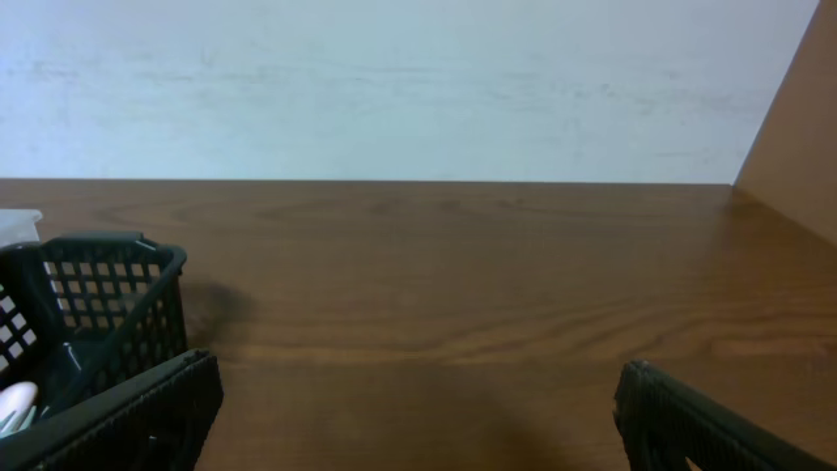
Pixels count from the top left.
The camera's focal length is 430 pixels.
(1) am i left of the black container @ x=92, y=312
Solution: No
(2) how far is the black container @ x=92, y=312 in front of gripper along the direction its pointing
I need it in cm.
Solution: Close to 18.8 centimetres.
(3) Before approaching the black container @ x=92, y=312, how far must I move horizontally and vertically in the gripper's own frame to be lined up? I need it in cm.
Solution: Shift 24.2 centimetres left and 11.3 centimetres down.
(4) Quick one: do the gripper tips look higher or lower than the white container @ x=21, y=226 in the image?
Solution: In the image, the gripper tips appear lower than the white container @ x=21, y=226.
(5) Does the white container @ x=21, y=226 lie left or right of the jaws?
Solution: From what I can see, left.
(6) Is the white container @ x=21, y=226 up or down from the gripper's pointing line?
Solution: The gripper should go down.
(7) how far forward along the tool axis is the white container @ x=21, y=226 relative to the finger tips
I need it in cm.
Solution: Roughly 21.8 centimetres ahead of the tips.
